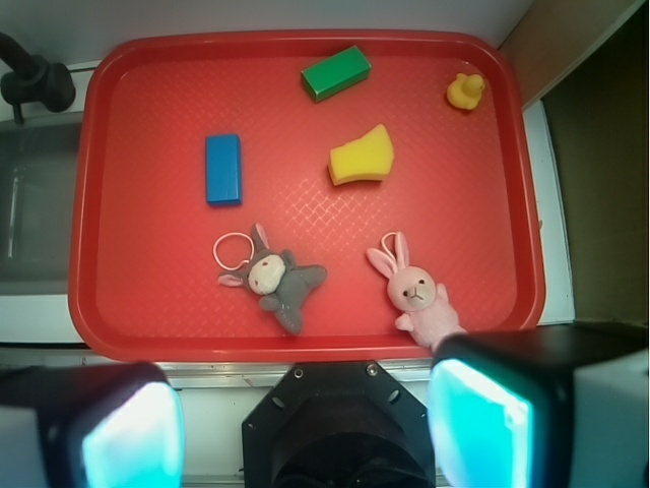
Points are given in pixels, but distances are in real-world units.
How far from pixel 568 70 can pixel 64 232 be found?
1.566 ft

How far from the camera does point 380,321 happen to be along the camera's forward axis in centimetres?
29.4

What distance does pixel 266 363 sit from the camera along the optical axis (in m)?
0.295

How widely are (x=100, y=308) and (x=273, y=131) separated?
233 mm

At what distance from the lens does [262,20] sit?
317 mm

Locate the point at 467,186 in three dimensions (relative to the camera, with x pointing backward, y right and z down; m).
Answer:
(-0.310, 0.149, -0.059)

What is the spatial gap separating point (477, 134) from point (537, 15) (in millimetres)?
115

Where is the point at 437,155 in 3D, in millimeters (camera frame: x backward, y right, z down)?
(-315, 122, -89)

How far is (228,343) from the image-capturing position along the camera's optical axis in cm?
29.0

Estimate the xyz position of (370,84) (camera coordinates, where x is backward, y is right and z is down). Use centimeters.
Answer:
(-32.7, 6.1, -16.3)

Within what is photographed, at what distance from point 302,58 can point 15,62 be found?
0.277m

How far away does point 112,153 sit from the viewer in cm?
32.1

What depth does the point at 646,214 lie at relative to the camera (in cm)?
23.0

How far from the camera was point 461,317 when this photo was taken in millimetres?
294

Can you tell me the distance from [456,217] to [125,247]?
0.310 metres

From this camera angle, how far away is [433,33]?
1.051ft

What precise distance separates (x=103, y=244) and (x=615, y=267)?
1.501 ft

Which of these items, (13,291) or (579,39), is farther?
(13,291)

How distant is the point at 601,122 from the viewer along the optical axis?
26.1 cm

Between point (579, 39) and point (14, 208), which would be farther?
point (14, 208)
